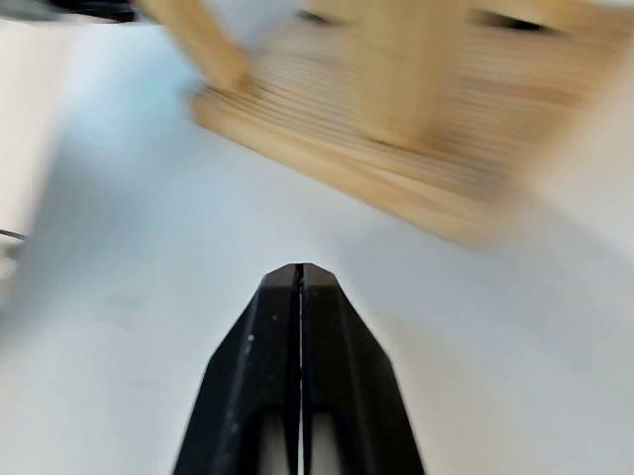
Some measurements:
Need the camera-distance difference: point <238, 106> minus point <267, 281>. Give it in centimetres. Looks like 13.4 cm.
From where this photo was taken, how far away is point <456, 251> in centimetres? Estimated at 12.7 cm.
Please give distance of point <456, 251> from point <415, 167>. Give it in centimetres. 4.5 cm
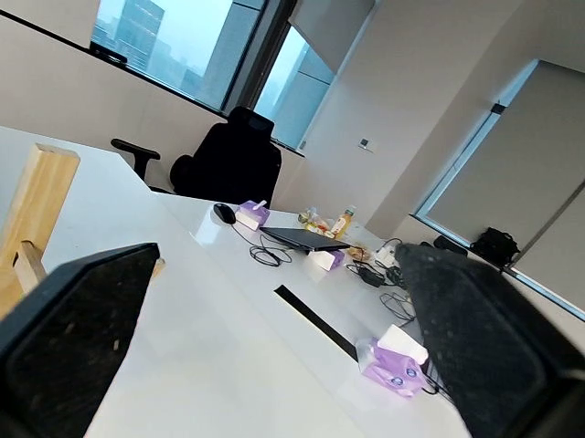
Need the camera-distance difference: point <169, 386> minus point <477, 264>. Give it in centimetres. Looks like 29.2 cm.
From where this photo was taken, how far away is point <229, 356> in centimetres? Estimated at 44.9 cm.
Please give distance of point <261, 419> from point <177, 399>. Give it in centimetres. 11.8 cm
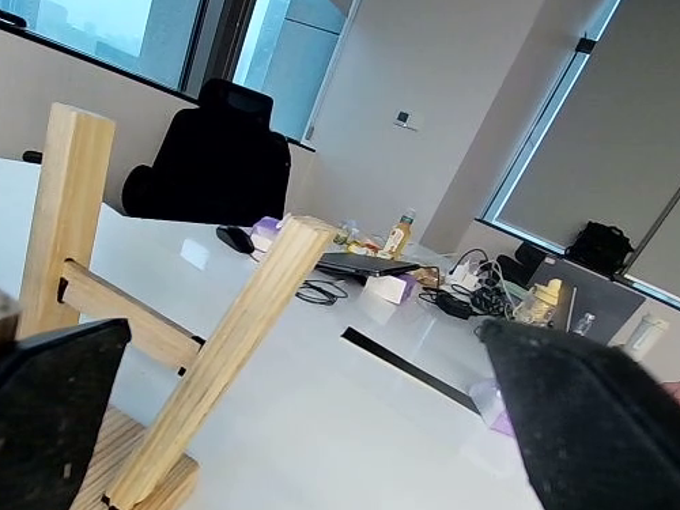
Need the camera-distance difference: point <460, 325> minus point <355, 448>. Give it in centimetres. Looks like 61.1 cm.
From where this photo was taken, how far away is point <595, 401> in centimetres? Estimated at 6.3 cm.
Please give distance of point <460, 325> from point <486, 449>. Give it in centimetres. 51.8 cm
